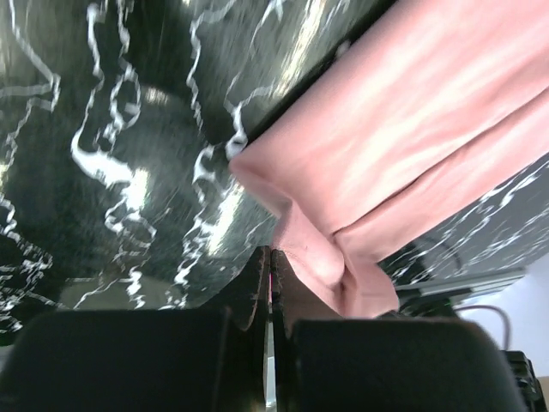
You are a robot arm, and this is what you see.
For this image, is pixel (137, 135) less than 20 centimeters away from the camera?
yes

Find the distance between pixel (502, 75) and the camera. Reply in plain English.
Pixel (502, 75) has a depth from the camera of 19.0 centimeters.

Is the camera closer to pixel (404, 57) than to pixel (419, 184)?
yes

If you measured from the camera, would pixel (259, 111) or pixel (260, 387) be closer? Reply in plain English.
Pixel (259, 111) and pixel (260, 387) differ in depth, and the closer of them is pixel (260, 387).

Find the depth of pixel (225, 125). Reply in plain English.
From where the picture was taken, pixel (225, 125) is about 16.0 centimeters away.

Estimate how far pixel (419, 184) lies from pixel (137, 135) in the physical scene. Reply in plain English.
The segment joining pixel (137, 135) and pixel (419, 184) has a length of 19.4 centimeters.

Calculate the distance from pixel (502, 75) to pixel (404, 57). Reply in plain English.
distance from pixel (502, 75) to pixel (404, 57) is roughly 7.8 centimeters

